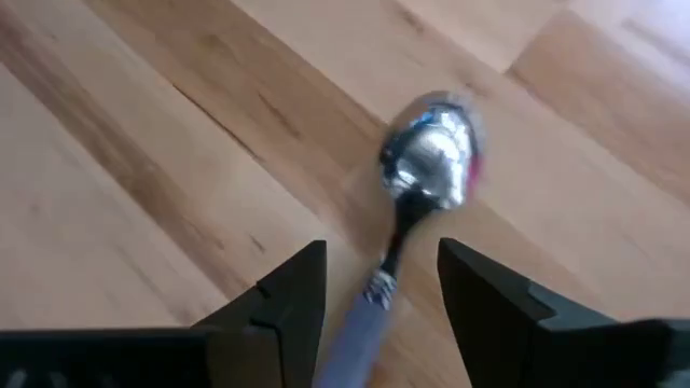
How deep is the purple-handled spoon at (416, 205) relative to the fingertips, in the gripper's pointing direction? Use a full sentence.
In the pointing direction, the distance still to close between the jaws and the purple-handled spoon at (416, 205) is 2.1 cm.
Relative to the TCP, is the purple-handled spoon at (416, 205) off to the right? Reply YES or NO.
YES
